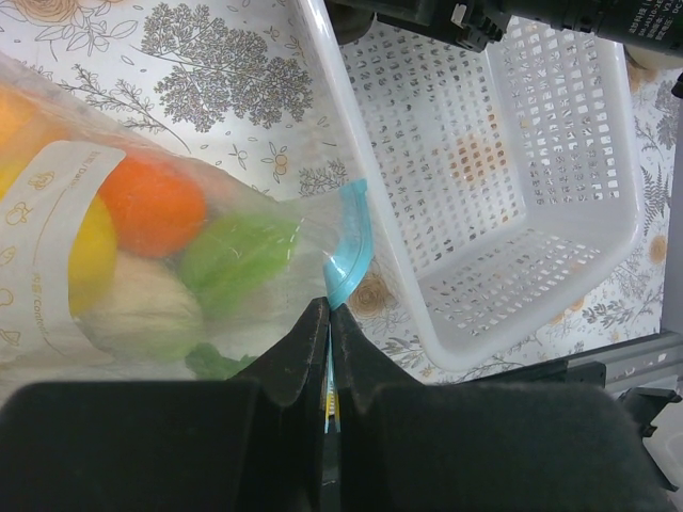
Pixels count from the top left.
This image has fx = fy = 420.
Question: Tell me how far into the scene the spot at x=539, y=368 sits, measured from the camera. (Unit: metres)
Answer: Maybe 0.501 metres.

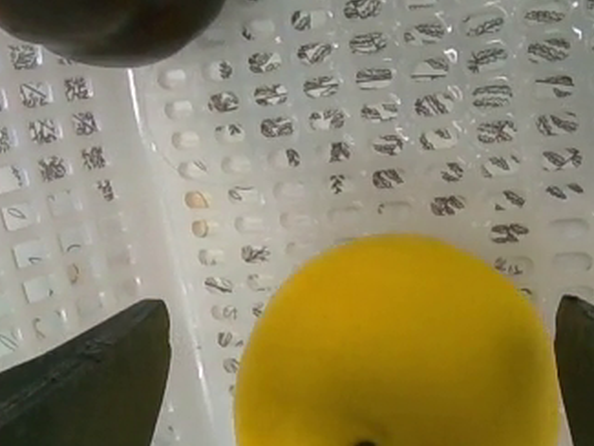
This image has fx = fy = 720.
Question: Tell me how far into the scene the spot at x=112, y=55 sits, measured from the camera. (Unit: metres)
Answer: Maybe 0.181 metres.

